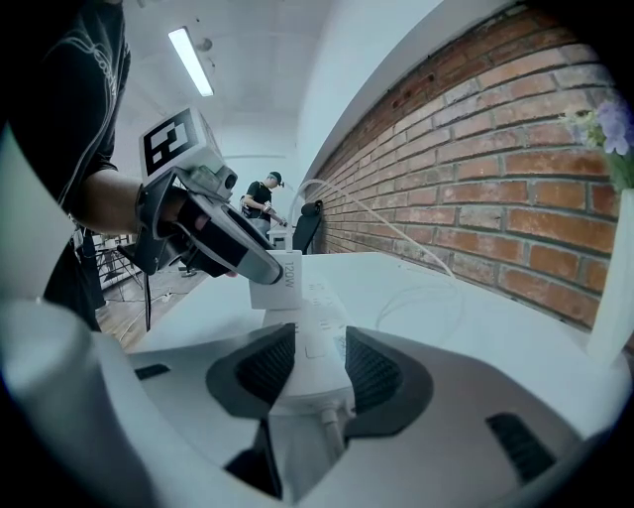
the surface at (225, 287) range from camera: 10.4 inches.
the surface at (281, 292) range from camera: 5.9 inches.
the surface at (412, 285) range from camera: 11.2 inches.
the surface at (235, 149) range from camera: 89.1 inches.
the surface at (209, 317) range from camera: 6.6 inches.
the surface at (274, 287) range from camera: 5.8 inches.
